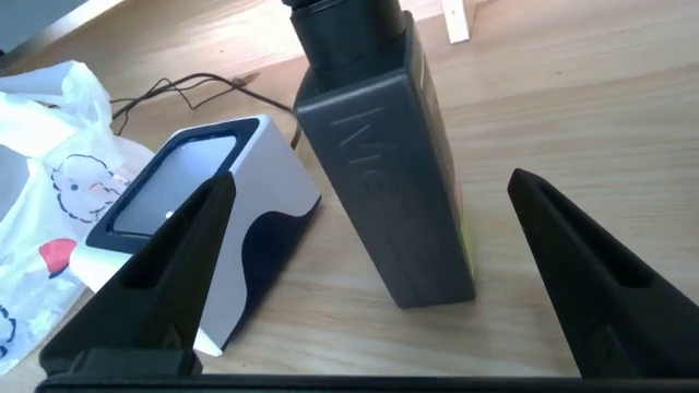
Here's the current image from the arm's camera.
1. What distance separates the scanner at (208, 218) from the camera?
The scanner at (208, 218) sits about 9.8 centimetres away.
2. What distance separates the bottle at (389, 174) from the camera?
The bottle at (389, 174) sits about 10.3 centimetres away.
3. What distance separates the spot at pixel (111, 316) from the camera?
The spot at pixel (111, 316) sits about 6.8 centimetres away.
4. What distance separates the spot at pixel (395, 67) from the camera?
The spot at pixel (395, 67) sits about 8.7 centimetres away.
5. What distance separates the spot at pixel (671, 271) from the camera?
The spot at pixel (671, 271) sits about 12.5 centimetres away.
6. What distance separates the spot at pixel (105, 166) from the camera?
The spot at pixel (105, 166) sits about 29.2 centimetres away.
